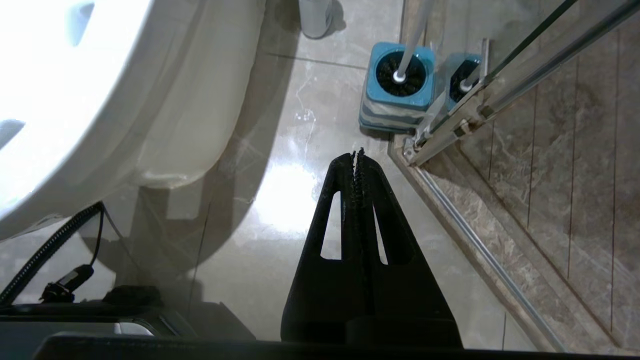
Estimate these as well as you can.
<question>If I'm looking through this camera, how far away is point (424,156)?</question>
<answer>20.9in</answer>
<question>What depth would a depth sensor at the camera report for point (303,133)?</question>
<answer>26.0in</answer>
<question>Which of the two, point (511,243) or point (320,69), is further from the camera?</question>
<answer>Point (320,69)</answer>
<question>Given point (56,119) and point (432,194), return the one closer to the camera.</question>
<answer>Point (56,119)</answer>
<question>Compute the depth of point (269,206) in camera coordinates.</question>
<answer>25.3in</answer>
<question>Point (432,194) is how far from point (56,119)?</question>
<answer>21.7in</answer>
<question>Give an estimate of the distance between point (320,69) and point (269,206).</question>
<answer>12.1in</answer>
